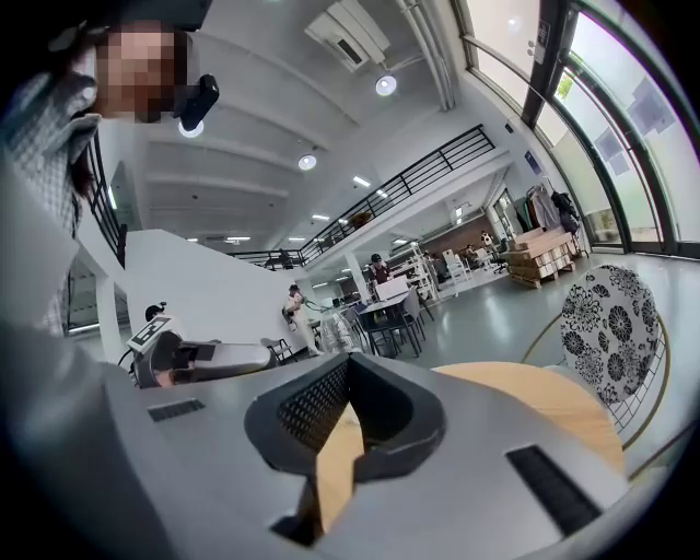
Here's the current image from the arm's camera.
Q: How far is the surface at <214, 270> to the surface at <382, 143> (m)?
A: 5.21 metres
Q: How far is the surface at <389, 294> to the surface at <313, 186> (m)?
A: 4.49 metres
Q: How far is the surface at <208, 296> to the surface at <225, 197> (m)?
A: 3.54 metres
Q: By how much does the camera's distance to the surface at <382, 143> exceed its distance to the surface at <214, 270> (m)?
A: 1.07 metres
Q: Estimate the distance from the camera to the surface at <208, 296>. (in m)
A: 2.49 metres
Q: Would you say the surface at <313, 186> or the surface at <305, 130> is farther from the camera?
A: The surface at <313, 186>
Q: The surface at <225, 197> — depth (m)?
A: 4.19 metres
